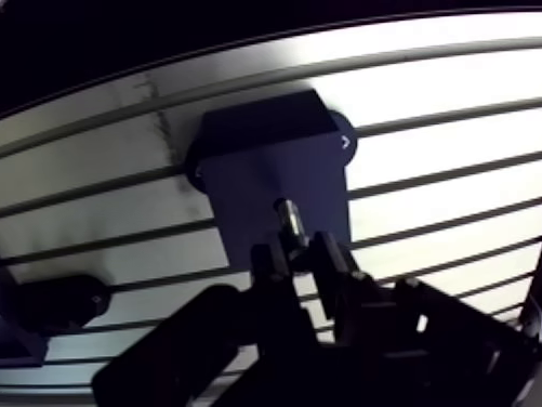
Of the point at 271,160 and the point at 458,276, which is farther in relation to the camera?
the point at 458,276

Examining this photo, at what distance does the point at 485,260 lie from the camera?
0.37m

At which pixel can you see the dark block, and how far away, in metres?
[250,146], 0.209 metres

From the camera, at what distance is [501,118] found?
28.7 centimetres

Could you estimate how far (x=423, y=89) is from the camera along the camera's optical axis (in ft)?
0.88

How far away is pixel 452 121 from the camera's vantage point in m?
0.29

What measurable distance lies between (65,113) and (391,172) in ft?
0.78

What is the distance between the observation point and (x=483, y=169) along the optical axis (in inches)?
12.38

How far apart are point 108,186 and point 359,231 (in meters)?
0.20

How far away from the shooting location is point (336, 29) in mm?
244

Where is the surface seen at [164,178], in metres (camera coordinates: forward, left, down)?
(0.290, 0.075, -0.018)

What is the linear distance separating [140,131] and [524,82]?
11.44 inches

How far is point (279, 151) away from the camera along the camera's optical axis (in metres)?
0.21

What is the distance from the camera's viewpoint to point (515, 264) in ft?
1.24

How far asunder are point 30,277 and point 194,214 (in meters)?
0.17

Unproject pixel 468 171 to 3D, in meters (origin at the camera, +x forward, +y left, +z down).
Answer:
(0.315, -0.164, -0.026)

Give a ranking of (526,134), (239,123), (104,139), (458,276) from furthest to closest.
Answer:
(458,276), (526,134), (104,139), (239,123)

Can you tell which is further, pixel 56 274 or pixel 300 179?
pixel 56 274
